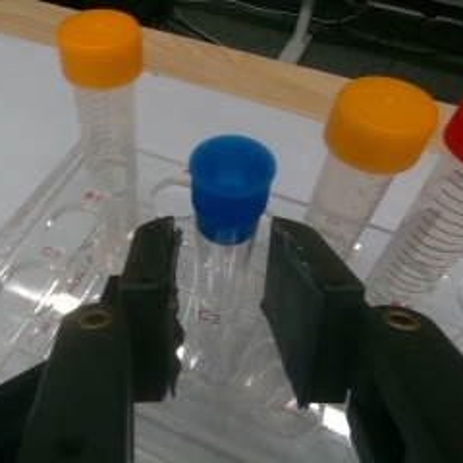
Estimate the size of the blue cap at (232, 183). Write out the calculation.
Real size ≈ 1.9 cm
Endpoints: (232, 136), (232, 244)
Size in pixels = 244 - 136 = 108 px
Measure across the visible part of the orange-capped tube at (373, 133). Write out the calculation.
Real size ≈ 3.6 cm
Endpoints: (313, 224), (406, 84)
Size in pixels = √((406 - 313)² + (224 - 84)²) = 168 px
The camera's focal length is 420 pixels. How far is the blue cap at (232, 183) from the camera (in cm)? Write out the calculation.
Depth = focal length × real size / size in pixels = 420 × 1.9 / 108 = 7.4 cm
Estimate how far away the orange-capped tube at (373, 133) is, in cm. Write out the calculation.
Depth = focal length × real size / size in pixels = 420 × 3.6 / 168 = 9.0 cm
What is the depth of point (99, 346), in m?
0.06
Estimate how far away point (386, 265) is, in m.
0.12
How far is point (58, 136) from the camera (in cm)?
25.8
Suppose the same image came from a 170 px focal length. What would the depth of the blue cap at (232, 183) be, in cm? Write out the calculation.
Depth = focal length × real size / size in pixels = 170 × 1.9 / 108 = 3.0 cm
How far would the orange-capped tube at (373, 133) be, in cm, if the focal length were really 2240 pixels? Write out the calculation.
Depth = focal length × real size / size in pixels = 2240 × 3.6 / 168 = 48.0 cm
